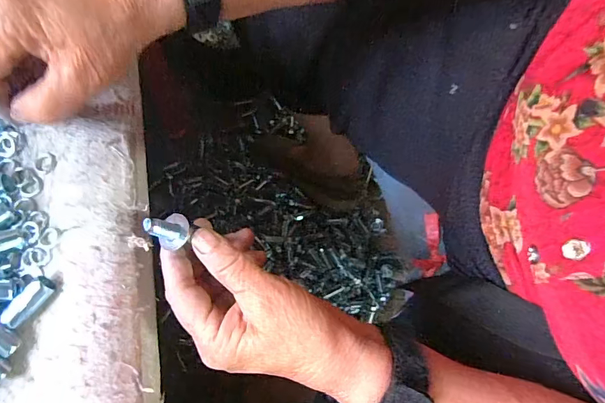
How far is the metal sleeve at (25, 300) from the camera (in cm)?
23.4
